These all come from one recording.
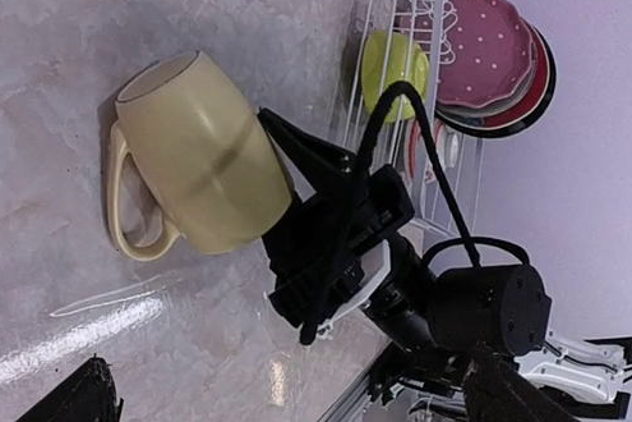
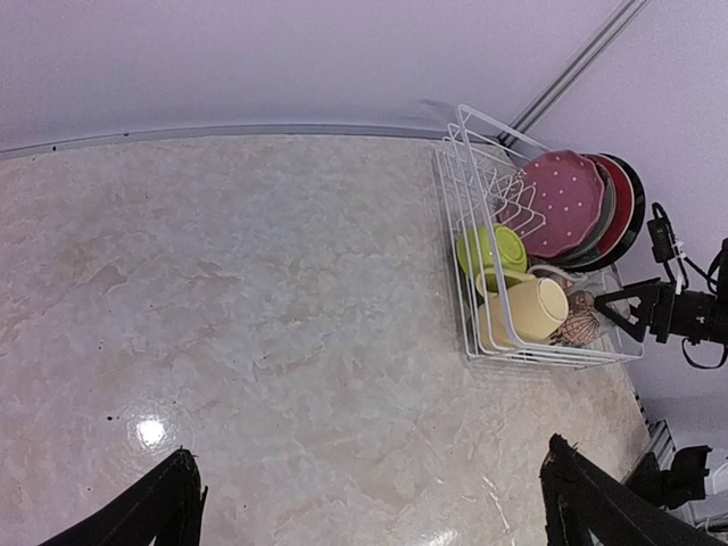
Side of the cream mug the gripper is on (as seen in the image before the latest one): right
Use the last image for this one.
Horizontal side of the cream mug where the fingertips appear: left
